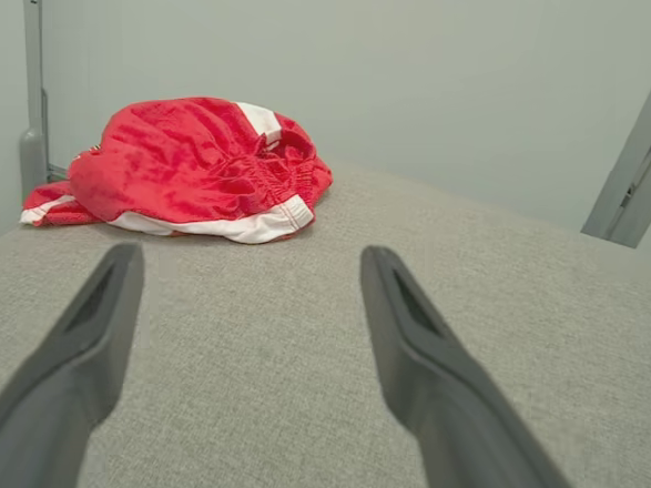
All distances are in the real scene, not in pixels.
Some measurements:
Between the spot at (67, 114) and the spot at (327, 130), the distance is 511 millimeters.
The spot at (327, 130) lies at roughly 871 millimeters from the camera.
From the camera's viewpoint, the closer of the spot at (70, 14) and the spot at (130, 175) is the spot at (130, 175).
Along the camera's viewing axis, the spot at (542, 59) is 766 millimeters out.
